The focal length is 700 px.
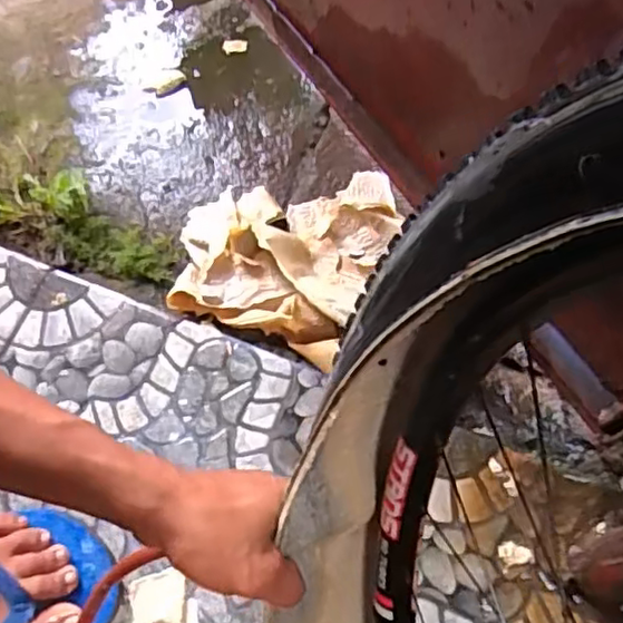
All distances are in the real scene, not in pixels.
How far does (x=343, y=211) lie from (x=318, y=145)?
0.097 metres

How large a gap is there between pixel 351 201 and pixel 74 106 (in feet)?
1.174

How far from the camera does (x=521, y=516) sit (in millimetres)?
587

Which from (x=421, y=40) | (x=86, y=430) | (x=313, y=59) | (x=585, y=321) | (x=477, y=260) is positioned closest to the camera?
(x=477, y=260)

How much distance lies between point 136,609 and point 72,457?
0.799 ft

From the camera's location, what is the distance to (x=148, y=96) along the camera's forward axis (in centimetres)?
79.1

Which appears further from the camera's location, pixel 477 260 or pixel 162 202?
pixel 162 202

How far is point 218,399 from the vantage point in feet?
2.052

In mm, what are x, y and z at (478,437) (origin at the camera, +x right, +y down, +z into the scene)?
(142, 106, 612)

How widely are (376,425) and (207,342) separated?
9.24 inches

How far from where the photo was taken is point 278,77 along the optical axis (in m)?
0.790

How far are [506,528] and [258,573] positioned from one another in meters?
0.263

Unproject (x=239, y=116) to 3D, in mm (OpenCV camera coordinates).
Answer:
(-83, -224, 782)

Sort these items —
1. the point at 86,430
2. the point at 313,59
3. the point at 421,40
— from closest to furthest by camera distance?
the point at 86,430
the point at 421,40
the point at 313,59

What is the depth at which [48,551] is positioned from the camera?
22.12 inches

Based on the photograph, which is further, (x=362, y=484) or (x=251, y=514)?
(x=362, y=484)

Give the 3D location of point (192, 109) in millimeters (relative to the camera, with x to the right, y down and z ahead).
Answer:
(-138, -233, 784)

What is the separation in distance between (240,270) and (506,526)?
1.058 ft

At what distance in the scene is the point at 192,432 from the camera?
0.616 meters

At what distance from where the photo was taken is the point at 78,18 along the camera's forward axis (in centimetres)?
84.6

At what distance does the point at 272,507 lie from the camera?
0.420 m

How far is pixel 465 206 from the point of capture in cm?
24.6

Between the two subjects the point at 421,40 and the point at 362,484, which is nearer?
the point at 362,484
